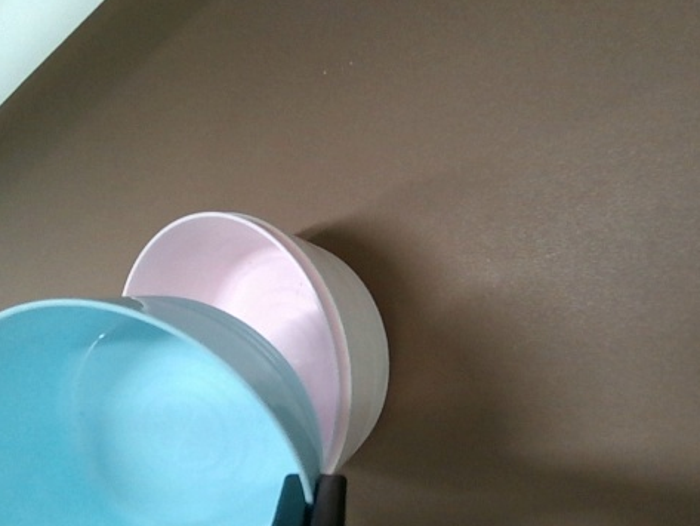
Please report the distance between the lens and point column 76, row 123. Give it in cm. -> That's 38 cm.
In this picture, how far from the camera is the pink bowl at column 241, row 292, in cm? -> I'd say 26 cm.
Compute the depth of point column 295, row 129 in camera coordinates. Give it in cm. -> 27 cm, roughly.
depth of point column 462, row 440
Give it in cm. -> Close to 21 cm.
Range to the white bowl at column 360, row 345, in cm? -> 21 cm from the camera.
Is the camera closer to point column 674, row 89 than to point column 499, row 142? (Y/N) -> Y
